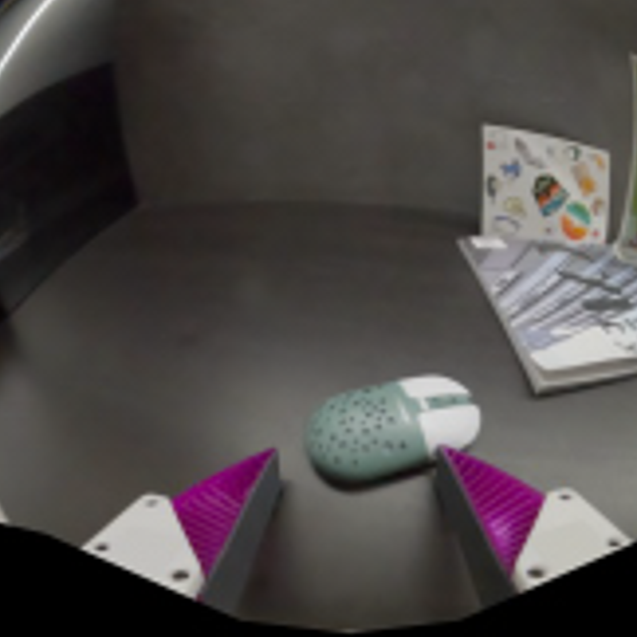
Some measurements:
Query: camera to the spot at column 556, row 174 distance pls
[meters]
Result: That's 0.345 m.
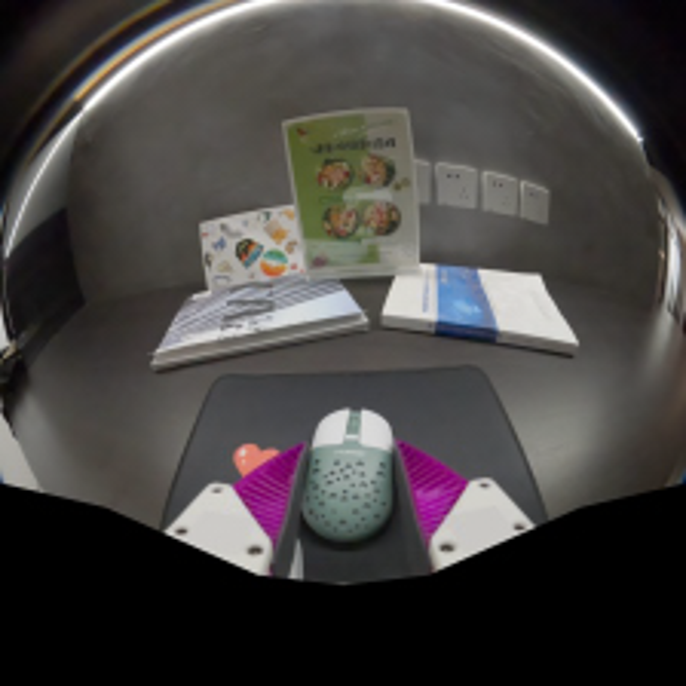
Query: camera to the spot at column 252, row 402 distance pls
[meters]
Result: That's 0.247 m.
